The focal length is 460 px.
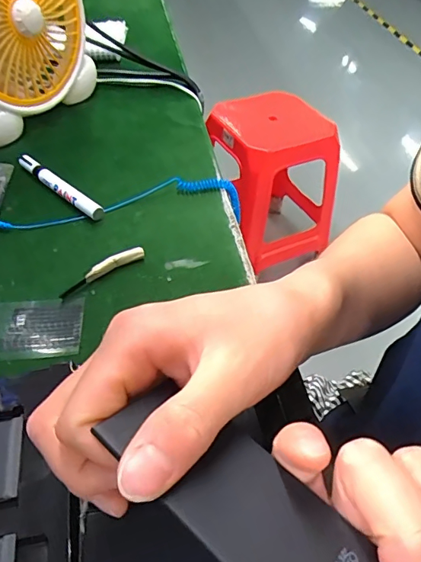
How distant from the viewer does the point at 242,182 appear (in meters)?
1.204

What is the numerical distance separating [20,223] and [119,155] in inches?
6.31

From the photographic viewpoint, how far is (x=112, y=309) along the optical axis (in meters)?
0.395

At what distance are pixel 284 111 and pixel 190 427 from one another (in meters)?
1.197

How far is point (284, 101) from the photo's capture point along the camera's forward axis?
1.220 m

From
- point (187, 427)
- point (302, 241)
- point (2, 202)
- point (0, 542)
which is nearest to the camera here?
point (187, 427)

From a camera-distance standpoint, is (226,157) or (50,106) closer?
(50,106)

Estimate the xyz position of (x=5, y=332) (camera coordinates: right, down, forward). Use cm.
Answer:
(-16.6, 4.2, 36.8)

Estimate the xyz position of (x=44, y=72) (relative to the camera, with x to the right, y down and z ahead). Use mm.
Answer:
(-226, -284, 621)

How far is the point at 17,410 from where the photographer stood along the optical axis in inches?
10.06

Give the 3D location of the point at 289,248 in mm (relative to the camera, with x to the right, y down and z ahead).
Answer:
(234, -97, 1350)

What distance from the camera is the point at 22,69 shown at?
598 mm

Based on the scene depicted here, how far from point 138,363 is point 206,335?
28 millimetres

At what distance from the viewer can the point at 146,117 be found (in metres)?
0.623

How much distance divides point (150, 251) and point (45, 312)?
0.113 meters

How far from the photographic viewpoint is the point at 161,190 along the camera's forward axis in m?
0.496

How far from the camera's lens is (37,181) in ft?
1.675

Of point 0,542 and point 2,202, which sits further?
point 2,202

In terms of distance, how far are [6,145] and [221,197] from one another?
0.905 ft

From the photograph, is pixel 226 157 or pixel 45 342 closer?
pixel 45 342

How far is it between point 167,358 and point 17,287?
28.0cm

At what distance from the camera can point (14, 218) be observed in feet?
1.527

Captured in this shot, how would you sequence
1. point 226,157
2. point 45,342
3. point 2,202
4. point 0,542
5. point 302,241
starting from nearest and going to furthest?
point 0,542
point 45,342
point 2,202
point 226,157
point 302,241
